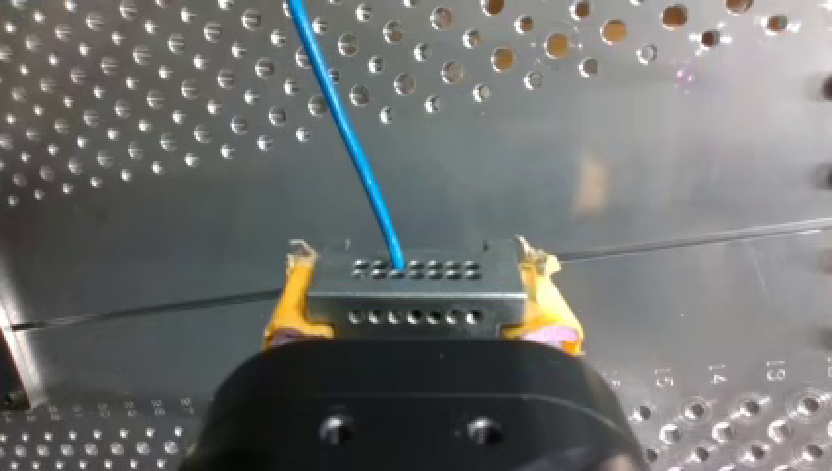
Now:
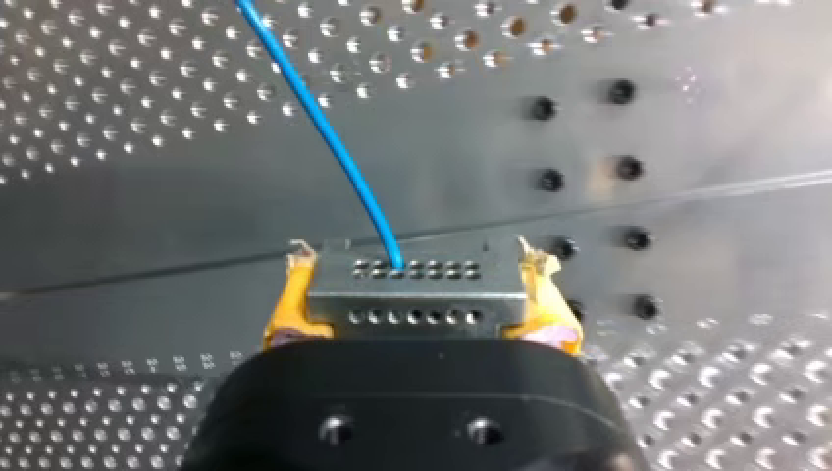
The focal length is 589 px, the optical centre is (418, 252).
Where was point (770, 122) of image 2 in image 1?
out of view
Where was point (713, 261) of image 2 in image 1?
out of view
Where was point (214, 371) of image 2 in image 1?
hidden
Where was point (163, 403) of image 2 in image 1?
hidden
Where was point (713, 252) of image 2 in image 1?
out of view
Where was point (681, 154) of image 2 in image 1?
out of view
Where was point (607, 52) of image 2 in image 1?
out of view
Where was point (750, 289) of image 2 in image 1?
out of view
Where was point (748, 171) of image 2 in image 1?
out of view
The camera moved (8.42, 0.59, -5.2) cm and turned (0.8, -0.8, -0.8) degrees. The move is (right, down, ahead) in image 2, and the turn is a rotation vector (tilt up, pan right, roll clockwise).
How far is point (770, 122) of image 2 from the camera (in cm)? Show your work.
In image 1: out of view, so can't triangulate
Depth by eye ≈ 23.7 cm
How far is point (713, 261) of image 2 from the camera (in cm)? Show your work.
In image 1: out of view, so can't triangulate
Depth by eye ≈ 25.6 cm
